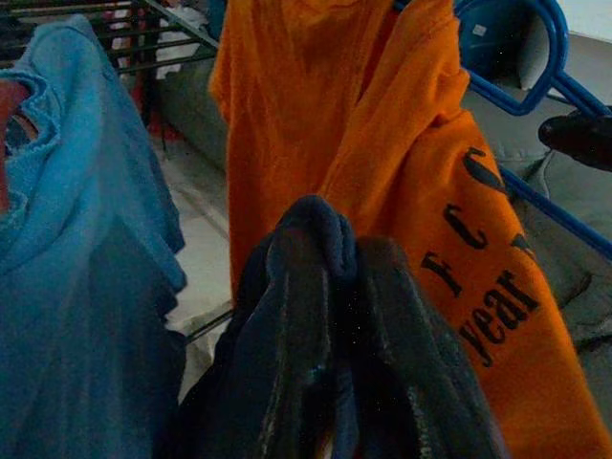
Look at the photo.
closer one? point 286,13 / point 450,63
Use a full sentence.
Of point 286,13 and point 450,63, the camera is closer to point 450,63.
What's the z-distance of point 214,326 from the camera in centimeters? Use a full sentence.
The depth at point 214,326 is 89.5 centimeters.
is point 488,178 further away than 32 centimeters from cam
No.
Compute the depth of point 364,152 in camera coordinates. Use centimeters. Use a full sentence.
The camera is separated from point 364,152 by 19.1 centimeters.
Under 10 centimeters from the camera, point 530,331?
No.
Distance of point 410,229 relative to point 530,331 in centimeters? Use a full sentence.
The estimated distance from point 410,229 to point 530,331 is 7.2 centimeters.
